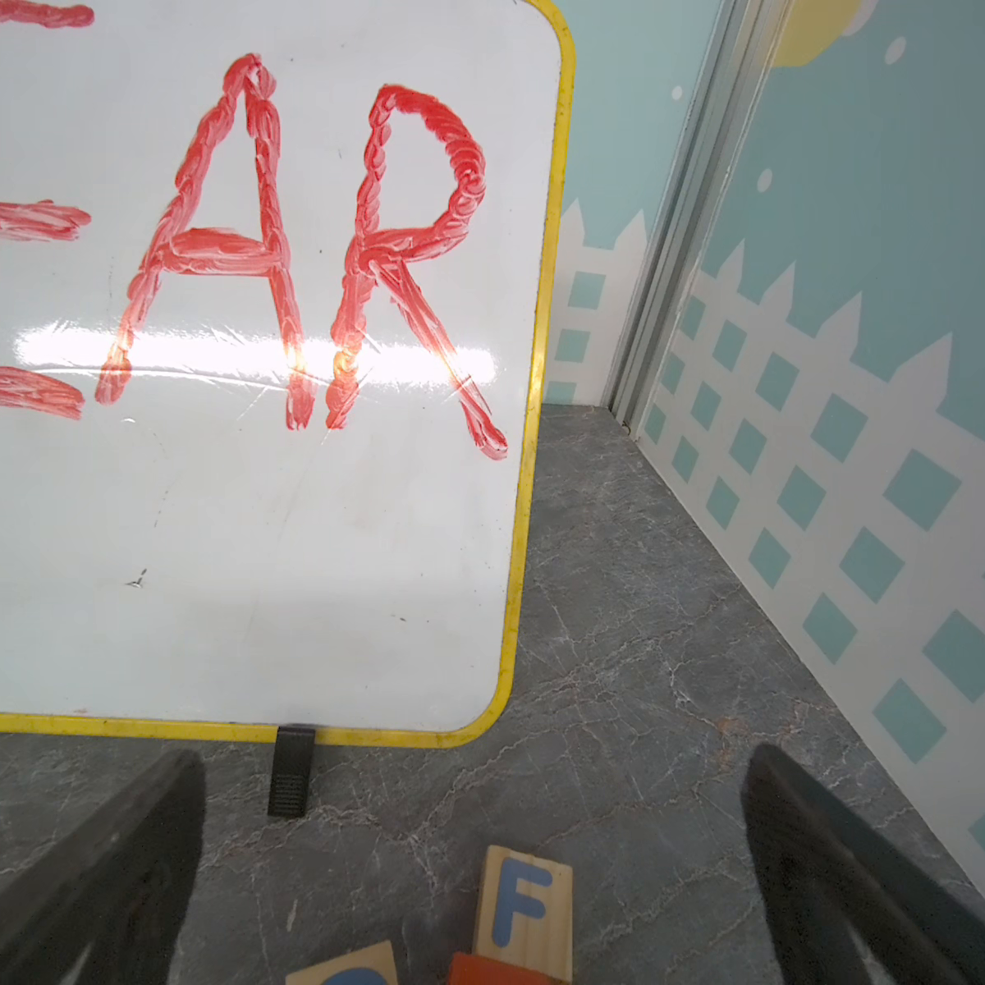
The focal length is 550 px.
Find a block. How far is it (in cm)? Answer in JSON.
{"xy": [527, 887], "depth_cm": 17.9}
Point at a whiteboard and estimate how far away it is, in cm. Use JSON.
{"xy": [7, 535], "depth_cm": 18.5}
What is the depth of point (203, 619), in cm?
19.5
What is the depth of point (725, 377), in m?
0.437
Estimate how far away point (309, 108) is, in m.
0.204
